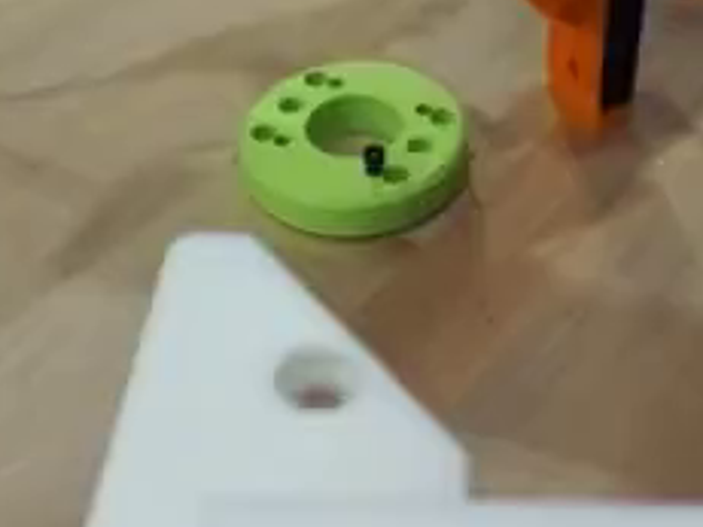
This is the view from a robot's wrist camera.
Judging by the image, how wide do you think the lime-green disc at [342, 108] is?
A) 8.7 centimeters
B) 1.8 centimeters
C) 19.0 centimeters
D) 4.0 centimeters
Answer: A
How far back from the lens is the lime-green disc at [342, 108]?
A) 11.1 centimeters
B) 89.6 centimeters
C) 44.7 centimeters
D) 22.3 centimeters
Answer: C
